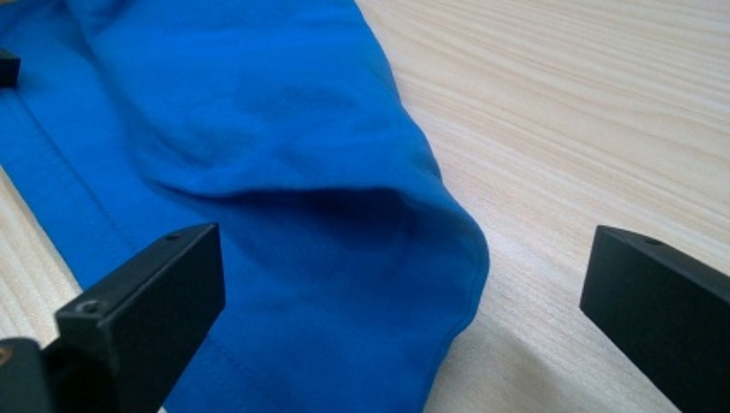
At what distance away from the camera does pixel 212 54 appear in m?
0.194

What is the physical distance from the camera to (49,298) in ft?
0.426

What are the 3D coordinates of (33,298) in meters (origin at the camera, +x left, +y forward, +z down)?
(0.117, 0.131, 0.033)

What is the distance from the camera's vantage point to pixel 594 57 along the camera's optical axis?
18.5cm

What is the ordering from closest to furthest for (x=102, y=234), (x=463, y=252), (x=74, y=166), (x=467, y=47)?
(x=463, y=252), (x=102, y=234), (x=74, y=166), (x=467, y=47)

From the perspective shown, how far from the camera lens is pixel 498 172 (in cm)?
14.5

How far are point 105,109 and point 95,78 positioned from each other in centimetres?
2.6

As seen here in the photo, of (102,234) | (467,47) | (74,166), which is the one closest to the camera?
(102,234)

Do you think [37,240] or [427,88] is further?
[427,88]

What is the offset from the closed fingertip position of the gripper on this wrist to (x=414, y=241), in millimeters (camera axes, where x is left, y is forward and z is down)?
(-6, 3, 4)

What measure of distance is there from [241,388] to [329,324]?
2.6 centimetres

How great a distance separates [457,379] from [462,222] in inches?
1.74

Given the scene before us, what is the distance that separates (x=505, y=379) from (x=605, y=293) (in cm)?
3.8

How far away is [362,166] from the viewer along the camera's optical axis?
0.134 m

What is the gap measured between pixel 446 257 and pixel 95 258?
0.114 metres

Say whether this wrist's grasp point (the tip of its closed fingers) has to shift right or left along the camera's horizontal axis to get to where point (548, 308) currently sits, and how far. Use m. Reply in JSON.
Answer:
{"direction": "right", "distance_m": 0.048}

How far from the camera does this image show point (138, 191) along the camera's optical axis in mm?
150

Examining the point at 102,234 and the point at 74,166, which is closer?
the point at 102,234

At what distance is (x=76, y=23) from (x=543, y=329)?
0.279 meters

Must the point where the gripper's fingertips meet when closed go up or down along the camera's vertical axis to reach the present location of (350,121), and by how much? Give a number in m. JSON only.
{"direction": "up", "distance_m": 0.043}

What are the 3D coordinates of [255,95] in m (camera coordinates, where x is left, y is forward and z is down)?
(0.051, 0.174, -0.052)

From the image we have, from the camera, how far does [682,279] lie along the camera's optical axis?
0.066 meters

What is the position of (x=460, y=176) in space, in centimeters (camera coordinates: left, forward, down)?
(-3.7, 14.5, -1.2)

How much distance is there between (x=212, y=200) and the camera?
0.142 m

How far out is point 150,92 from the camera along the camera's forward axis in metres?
0.180

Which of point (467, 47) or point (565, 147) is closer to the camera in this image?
point (565, 147)

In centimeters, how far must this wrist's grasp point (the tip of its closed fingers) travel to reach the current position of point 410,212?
1.1
